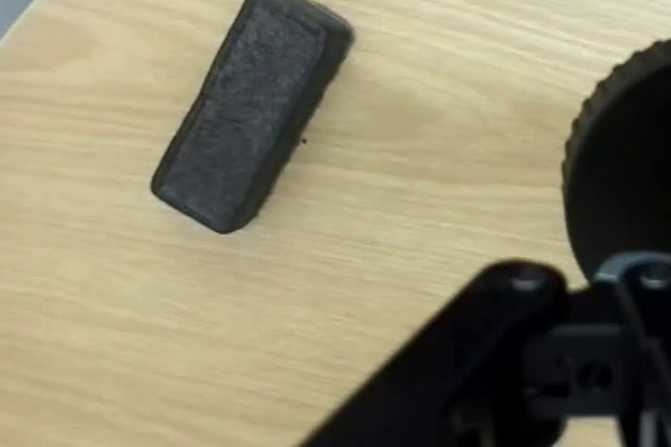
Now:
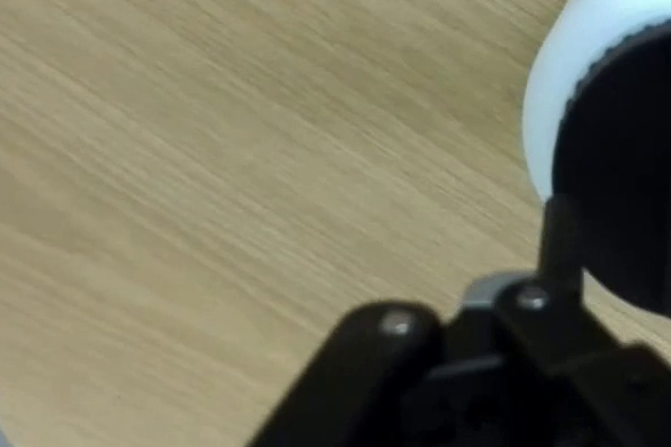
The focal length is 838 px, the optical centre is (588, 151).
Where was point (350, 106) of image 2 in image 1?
out of view
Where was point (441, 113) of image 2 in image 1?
out of view
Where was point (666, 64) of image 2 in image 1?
moved
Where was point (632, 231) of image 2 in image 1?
moved
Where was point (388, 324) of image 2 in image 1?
on the gripper
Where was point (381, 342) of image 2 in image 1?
on the gripper
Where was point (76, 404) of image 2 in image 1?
out of view
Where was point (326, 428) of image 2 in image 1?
on the gripper
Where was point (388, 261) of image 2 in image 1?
out of view
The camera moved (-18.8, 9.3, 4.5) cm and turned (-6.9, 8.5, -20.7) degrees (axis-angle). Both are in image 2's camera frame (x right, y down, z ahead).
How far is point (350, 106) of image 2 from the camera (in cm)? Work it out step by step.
In image 1: out of view, so can't triangulate
Depth ≈ 43.0 cm
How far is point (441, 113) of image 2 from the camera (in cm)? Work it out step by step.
In image 1: out of view, so can't triangulate
Depth ≈ 43.0 cm
